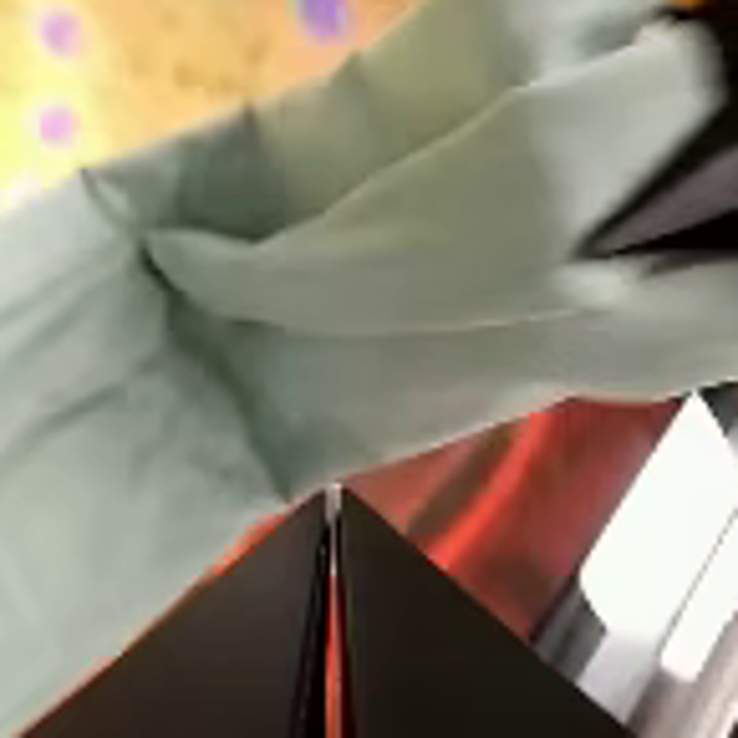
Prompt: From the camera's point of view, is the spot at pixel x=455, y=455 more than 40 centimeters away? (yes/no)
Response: Yes.

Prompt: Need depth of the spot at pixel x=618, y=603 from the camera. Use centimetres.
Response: 73 centimeters.

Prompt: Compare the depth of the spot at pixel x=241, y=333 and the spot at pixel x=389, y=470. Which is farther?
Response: The spot at pixel x=389, y=470.

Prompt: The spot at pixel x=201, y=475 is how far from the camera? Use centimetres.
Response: 53 centimeters.

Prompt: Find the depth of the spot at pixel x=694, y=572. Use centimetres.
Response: 78 centimeters.

